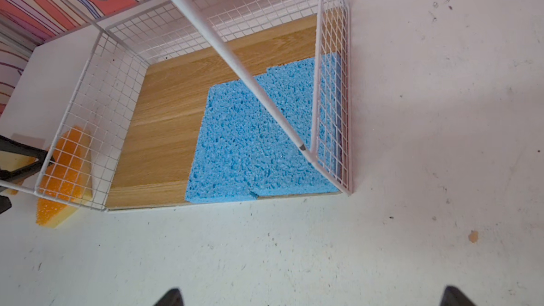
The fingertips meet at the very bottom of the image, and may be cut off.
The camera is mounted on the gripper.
Prompt: Along the approach axis only, how far from the fingertips to the orange sponge?
A: 21 in B: 10 in C: 5 in
Response: B: 10 in

Prompt: What's the left-right separation from the fingertips to the bottom board at (154,168)?
A: left: 7 in B: right: 7 in
Response: A: left: 7 in

Prompt: left/right distance from the fingertips to the orange sponge
A: left: 11 in B: right: 11 in
Response: A: left: 11 in

Prompt: What forward advance puts the fingertips level with the bottom board at (154,168)?
A: 9 in B: 15 in
Response: A: 9 in

